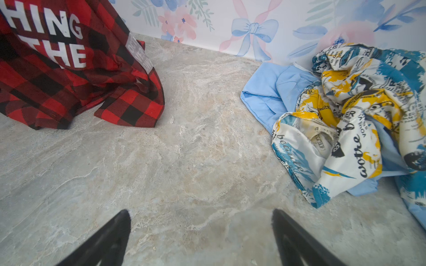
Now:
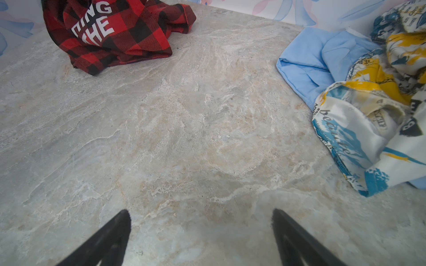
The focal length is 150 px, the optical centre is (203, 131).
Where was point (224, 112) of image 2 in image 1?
[198, 141]
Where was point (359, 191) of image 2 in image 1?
[311, 204]
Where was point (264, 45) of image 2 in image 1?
[230, 78]
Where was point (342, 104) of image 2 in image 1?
[293, 130]
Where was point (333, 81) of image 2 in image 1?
[285, 109]
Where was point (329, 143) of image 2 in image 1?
[286, 163]
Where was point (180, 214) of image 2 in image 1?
[160, 246]
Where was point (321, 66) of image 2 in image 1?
[276, 96]
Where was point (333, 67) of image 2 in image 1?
[285, 97]
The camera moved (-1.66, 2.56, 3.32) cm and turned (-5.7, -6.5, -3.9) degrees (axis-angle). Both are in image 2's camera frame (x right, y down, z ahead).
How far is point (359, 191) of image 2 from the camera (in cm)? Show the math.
Match in image 1: (311, 204)
Lens distortion: small, but non-square pixels can throw off triangulation
Depth ~ 22.5 cm
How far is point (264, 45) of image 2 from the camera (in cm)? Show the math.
Match in image 1: (230, 78)
Lens distortion: small, but non-square pixels can throw off triangulation
Depth ~ 39.3 cm
